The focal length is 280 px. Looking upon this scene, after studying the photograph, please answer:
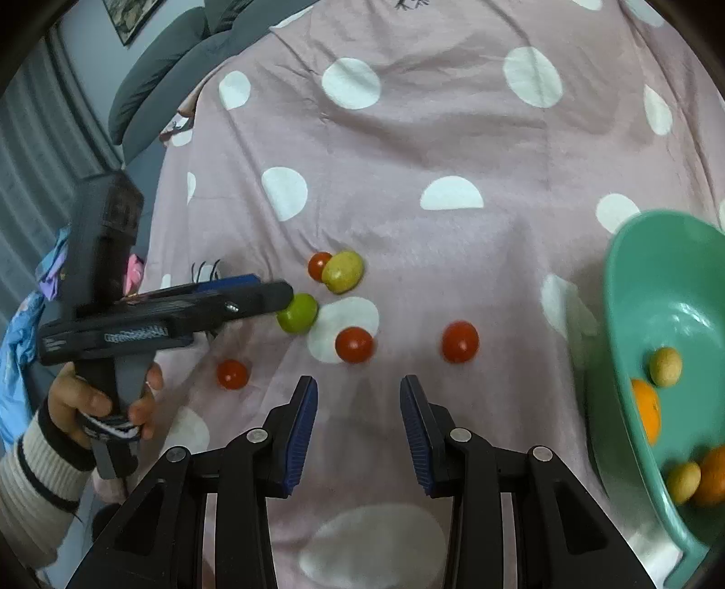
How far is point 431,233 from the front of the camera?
0.253 m

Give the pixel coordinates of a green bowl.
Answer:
(636, 290)

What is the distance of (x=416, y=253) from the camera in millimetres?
260

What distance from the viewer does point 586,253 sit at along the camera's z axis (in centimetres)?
19.3

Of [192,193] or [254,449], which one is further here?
[192,193]

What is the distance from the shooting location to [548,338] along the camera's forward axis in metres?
0.129

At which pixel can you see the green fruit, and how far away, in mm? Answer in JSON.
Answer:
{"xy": [298, 314], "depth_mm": 236}

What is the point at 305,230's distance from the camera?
1.014 ft

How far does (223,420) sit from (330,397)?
10.5 centimetres

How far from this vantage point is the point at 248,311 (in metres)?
0.141

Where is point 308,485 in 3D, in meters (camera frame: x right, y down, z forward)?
(-0.034, 0.118, 0.143)

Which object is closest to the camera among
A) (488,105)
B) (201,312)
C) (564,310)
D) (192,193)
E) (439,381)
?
(201,312)

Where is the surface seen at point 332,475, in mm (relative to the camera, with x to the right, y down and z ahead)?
(-18, 111, 145)

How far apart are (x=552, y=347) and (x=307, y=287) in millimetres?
243

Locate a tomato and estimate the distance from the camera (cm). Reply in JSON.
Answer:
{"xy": [318, 266], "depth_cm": 28.5}

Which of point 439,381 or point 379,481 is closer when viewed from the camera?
point 379,481

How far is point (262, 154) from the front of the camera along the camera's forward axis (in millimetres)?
311

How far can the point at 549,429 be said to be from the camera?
0.325ft

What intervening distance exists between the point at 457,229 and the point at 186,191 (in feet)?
1.251

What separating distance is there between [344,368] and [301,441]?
12.9 cm

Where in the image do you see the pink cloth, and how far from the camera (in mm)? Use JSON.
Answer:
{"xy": [431, 135], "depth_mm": 261}

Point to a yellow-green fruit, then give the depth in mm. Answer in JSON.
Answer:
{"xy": [343, 272], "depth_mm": 256}
